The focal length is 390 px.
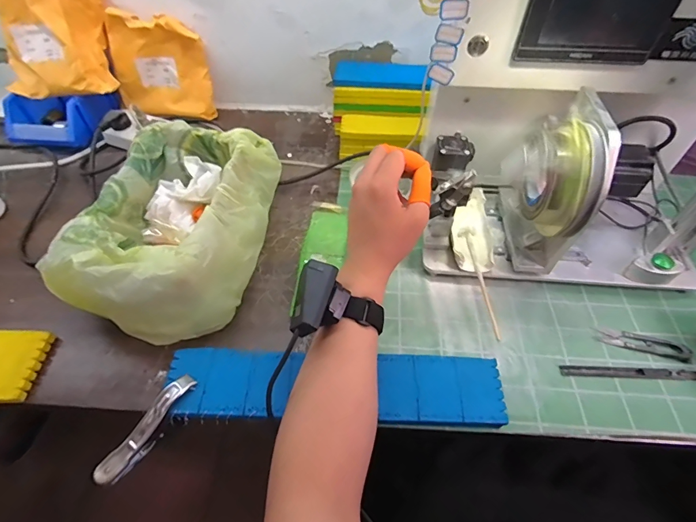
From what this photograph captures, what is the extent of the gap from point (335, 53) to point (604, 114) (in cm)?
46.3

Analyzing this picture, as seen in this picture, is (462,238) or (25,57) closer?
(462,238)

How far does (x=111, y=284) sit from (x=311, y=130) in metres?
0.47

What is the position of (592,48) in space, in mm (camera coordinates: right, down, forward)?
(250, -218, 402)

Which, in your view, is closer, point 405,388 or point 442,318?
point 405,388

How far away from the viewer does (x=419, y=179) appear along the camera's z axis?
16.32 inches

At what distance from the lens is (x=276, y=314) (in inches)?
19.00

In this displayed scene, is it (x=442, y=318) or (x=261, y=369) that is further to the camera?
(x=442, y=318)

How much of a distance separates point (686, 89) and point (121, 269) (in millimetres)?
641

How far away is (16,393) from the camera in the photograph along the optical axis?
40.2 centimetres

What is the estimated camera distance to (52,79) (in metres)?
0.63

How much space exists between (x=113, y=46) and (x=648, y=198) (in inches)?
34.73

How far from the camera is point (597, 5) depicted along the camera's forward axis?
37.6 centimetres

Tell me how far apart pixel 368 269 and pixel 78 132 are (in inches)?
23.55

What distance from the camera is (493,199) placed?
56.0 centimetres

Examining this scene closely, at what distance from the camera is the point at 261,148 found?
1.874 feet

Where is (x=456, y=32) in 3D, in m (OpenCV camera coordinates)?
(0.113, -0.239, 0.409)

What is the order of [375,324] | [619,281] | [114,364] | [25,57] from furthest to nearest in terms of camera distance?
[25,57] → [619,281] → [114,364] → [375,324]

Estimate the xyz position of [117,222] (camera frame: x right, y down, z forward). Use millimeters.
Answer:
(-269, -45, 451)

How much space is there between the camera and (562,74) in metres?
0.43

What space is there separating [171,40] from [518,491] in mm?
815

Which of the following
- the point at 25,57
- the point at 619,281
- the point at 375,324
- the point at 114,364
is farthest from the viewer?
the point at 25,57

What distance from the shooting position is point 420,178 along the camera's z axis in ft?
1.36
